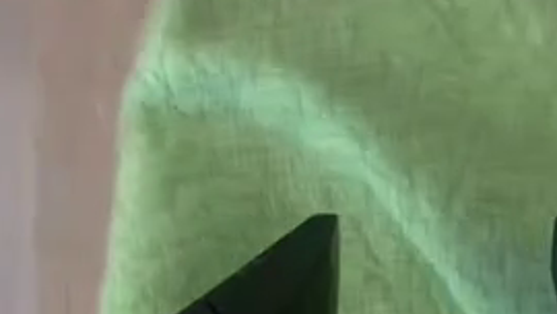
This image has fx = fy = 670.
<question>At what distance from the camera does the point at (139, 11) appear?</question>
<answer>approximately 6.7 inches</answer>
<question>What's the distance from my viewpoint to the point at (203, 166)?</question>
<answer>approximately 6.1 inches</answer>
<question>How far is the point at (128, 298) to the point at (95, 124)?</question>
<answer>approximately 1.7 inches</answer>
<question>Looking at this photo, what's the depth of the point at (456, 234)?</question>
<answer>approximately 5.4 inches</answer>
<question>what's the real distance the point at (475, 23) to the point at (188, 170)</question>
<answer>approximately 2.9 inches</answer>
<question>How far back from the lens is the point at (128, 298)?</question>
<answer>approximately 6.1 inches</answer>
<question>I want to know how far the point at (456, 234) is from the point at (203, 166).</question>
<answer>approximately 2.3 inches</answer>
